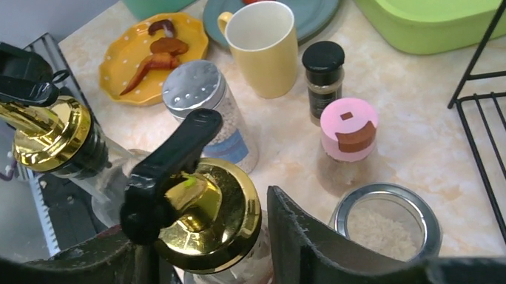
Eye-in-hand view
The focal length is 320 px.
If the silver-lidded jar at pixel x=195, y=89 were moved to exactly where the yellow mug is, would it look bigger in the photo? no
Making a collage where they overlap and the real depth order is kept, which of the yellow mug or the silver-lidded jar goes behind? the yellow mug
